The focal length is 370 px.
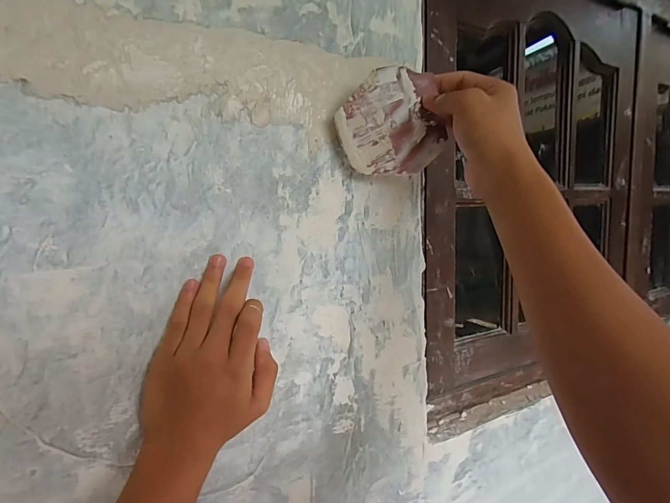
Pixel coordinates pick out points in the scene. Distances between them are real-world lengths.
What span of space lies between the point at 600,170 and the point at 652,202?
173 millimetres

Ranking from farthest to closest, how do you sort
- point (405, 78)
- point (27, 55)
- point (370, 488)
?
point (370, 488), point (405, 78), point (27, 55)

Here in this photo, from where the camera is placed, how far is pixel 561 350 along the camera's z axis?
0.825ft

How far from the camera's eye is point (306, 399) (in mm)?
376

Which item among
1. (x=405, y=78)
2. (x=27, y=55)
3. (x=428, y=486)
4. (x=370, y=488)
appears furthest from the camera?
(x=428, y=486)

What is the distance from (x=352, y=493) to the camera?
41.0cm

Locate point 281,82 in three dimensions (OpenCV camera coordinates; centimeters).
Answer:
(-4.9, -15.2, 33.5)

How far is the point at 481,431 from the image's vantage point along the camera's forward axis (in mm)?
501

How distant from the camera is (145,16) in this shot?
0.921 ft

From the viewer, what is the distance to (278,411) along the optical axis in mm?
362

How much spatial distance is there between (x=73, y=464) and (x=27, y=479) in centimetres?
2.8

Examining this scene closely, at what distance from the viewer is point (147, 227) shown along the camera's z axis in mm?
296

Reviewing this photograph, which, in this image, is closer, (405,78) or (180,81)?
(180,81)

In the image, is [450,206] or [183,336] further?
[450,206]

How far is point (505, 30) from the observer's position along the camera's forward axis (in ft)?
1.693

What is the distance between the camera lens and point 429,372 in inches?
19.59

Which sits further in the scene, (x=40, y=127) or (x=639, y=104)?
(x=639, y=104)

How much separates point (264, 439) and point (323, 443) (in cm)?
6.6

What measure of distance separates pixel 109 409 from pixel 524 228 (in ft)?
1.159

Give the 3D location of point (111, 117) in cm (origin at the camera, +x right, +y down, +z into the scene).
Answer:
(-16.7, -10.0, 27.7)

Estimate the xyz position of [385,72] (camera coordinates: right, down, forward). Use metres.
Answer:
(0.047, -0.165, 0.341)

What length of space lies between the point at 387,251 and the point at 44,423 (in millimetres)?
331

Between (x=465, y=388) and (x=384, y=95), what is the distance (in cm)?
40.9
